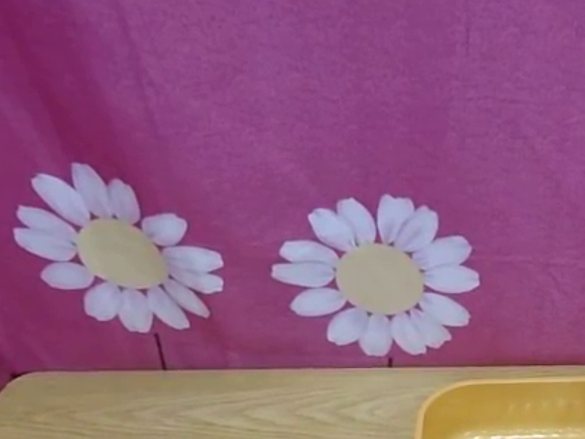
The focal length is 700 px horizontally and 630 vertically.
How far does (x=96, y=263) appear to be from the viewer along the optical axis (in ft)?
2.231

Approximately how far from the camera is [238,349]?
70.9 centimetres

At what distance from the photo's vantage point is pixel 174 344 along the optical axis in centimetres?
71.8

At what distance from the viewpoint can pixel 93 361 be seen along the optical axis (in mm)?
742

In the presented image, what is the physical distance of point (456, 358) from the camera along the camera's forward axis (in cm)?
65.8

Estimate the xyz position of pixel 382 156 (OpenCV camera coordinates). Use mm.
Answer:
(73, -56, 577)

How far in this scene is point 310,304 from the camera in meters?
0.666

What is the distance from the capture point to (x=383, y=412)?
2.054ft

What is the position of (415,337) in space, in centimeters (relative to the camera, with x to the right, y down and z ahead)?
(11.4, 12.4, 65.4)

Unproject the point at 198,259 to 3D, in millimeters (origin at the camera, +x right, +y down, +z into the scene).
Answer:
(-80, 40, 639)

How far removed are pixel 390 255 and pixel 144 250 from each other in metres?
0.217

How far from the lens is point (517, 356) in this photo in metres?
0.639

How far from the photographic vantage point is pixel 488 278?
60.3 cm

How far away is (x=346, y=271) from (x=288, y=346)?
0.116 metres
